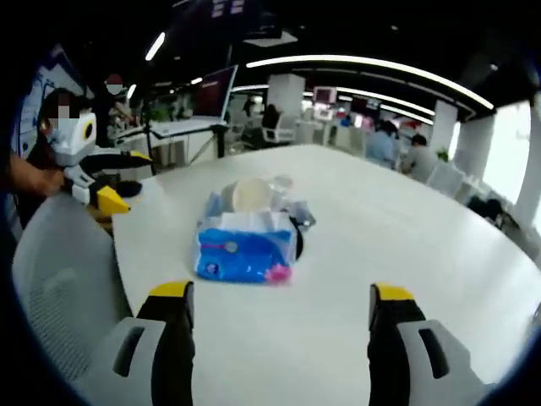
<question>Camera-to-table near (406, 245) range?</question>
<answer>31 cm</answer>
<question>Camera-to-pixel (319, 121) range?</question>
<answer>343 cm</answer>
<question>Camera-to-pixel (326, 166) range?</question>
<answer>73 cm</answer>
<question>Camera-to-pixel (341, 334) range?</question>
<answer>16 cm</answer>
<question>Camera-to-pixel (302, 56) range?</question>
<answer>328 cm</answer>
